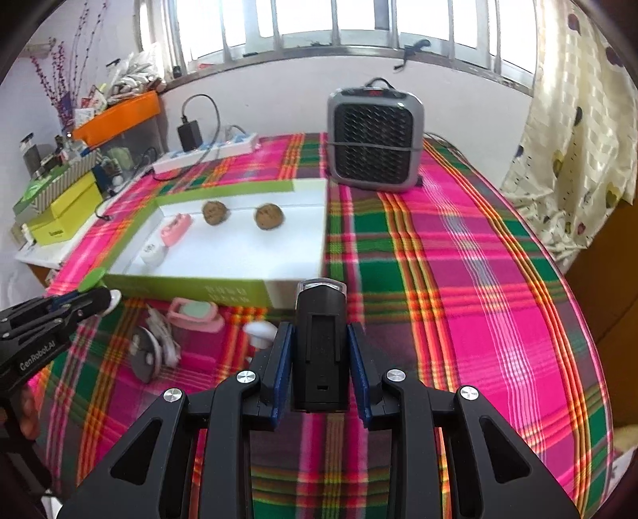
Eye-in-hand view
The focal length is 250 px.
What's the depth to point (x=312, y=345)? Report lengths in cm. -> 10.6 centimetres.
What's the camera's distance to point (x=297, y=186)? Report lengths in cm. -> 26.3 centimetres.
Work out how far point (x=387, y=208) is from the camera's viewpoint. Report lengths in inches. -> 10.5 inches.
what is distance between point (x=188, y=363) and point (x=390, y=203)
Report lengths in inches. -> 10.4 inches.
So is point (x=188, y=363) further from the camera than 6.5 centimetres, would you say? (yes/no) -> Yes.
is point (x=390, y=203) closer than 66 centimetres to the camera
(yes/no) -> Yes.
